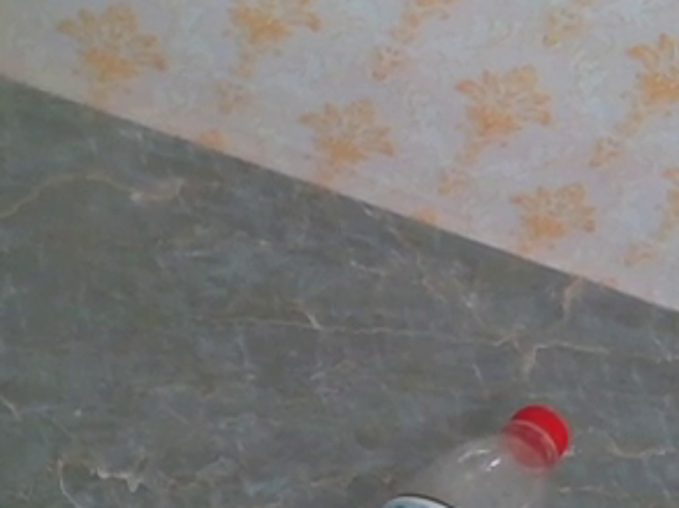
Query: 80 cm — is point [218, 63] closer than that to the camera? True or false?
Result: true
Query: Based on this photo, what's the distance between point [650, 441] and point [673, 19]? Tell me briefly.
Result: The 3D distance between point [650, 441] and point [673, 19] comes to 24.7 cm.
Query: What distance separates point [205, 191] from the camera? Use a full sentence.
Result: Relative to the camera, point [205, 191] sits at a depth of 52.6 cm.
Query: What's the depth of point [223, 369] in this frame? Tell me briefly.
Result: The depth at point [223, 369] is 45.7 cm.
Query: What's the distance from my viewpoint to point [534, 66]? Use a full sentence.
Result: Relative to the camera, point [534, 66] sits at a depth of 50.0 cm.
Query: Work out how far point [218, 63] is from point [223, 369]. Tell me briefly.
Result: As the crow flies, point [218, 63] to point [223, 369] is 17.4 cm.
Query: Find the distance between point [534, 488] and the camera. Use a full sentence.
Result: From the viewpoint of this photo, point [534, 488] is 42.3 cm away.
